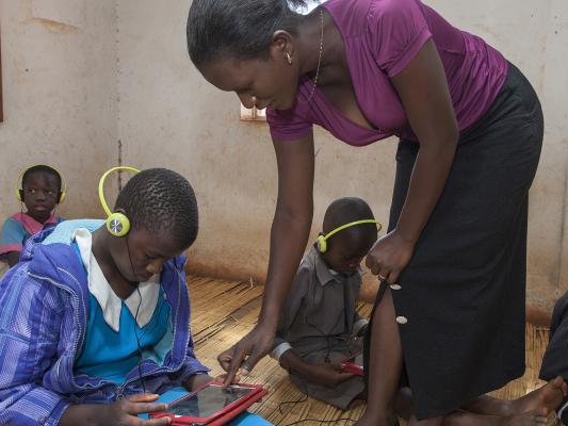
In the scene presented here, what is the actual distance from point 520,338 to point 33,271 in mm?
1262

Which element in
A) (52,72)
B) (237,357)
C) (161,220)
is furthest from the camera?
(52,72)

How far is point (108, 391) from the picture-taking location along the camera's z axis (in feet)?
4.04

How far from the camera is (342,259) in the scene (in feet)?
6.83

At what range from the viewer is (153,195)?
44.7 inches

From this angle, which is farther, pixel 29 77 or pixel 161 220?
pixel 29 77

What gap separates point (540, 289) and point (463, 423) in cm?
164

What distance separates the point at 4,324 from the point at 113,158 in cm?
285

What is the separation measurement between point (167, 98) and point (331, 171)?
1.25 meters

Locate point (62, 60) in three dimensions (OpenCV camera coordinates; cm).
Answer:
(-138, -95, 337)

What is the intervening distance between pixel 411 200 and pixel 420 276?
0.21m

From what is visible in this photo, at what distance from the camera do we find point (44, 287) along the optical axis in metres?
1.11

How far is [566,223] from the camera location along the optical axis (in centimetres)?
281

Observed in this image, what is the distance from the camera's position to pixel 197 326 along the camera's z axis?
2658 mm

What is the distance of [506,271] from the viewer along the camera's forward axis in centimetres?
138

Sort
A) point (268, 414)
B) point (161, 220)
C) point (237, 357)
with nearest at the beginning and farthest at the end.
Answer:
point (161, 220)
point (237, 357)
point (268, 414)

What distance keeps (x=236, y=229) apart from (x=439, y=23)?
8.33 ft

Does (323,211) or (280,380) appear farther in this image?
(323,211)

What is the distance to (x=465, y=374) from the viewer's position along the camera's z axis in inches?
53.4

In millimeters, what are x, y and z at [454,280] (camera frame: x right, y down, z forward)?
(413, 164, 1310)

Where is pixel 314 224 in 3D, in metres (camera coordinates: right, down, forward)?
(0.19, 0.07, 3.34)

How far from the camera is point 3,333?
1.08m

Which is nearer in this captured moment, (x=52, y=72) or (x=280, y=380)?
(x=280, y=380)
